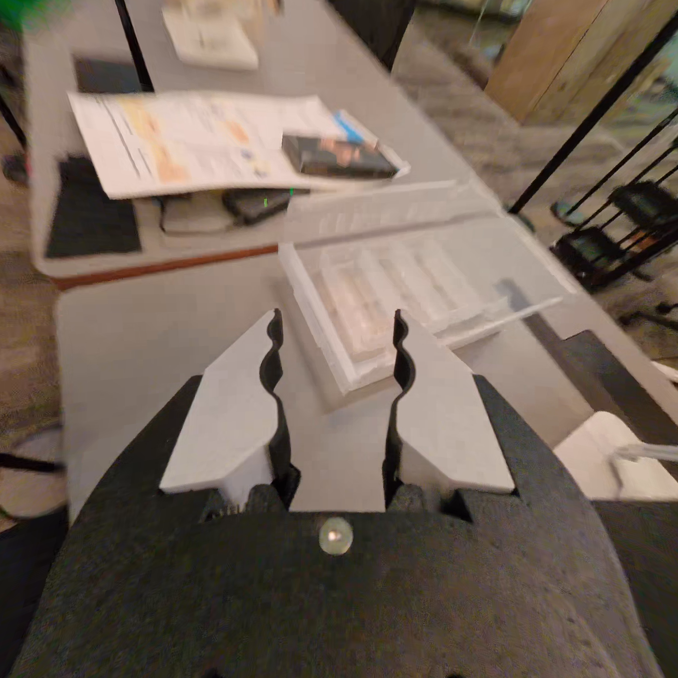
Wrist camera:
what depth is the grey table at x=165, y=348 at
Answer: 0.308 m
quick q: the surface at x=77, y=403 under 0.1 m from the cam? Write 1 for yes and 0 for no.
Answer: 0
the camera and the surface at x=452, y=341 more than 0.5 m apart? Write 1 for yes and 0 for no.
Answer: 0
Depth check: which is nearer the camera, the surface at x=630, y=10 or the surface at x=620, y=378?
Answer: the surface at x=620, y=378
